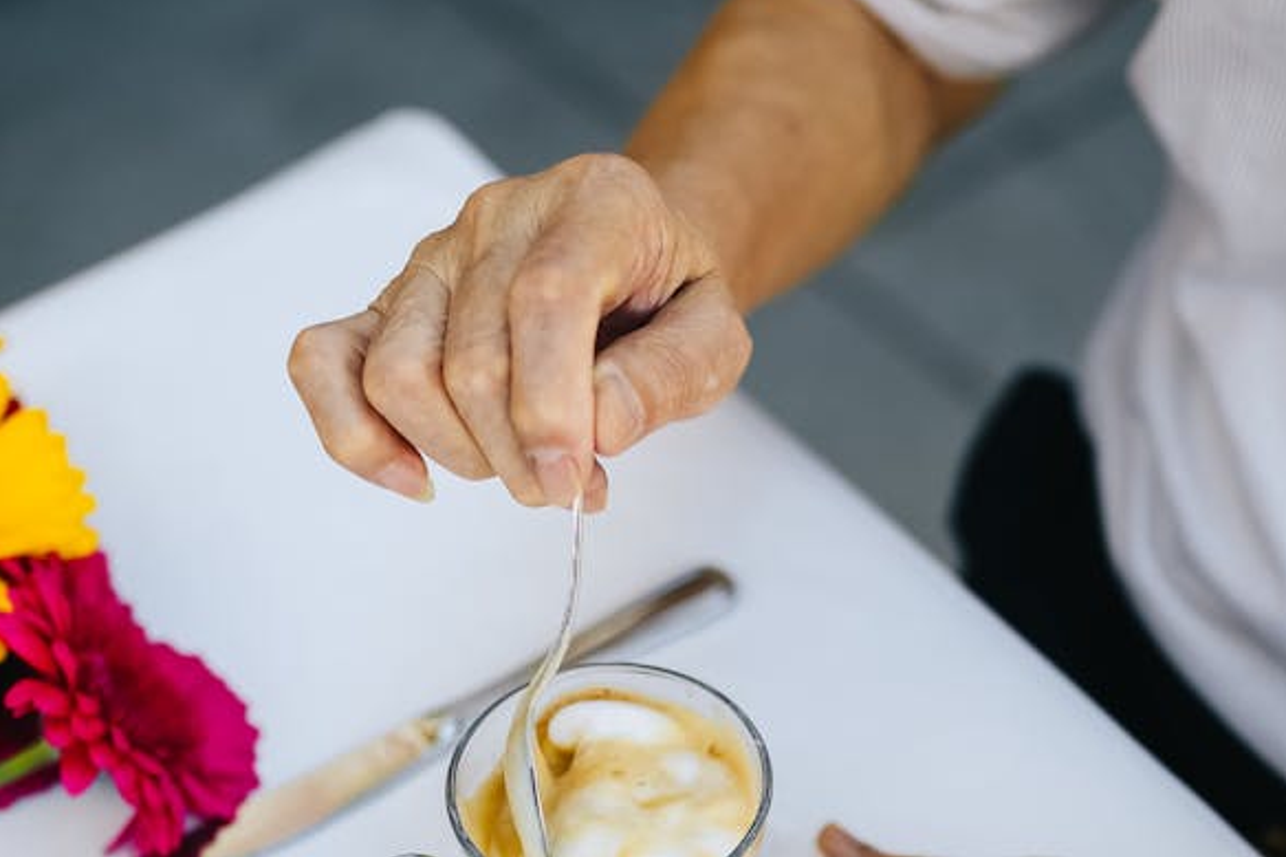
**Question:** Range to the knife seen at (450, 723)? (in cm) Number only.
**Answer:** 90.3

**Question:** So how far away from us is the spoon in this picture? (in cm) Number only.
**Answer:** 78.3

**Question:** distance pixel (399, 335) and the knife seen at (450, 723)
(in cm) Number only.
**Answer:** 14.6

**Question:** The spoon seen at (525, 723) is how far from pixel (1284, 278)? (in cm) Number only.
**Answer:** 36.3

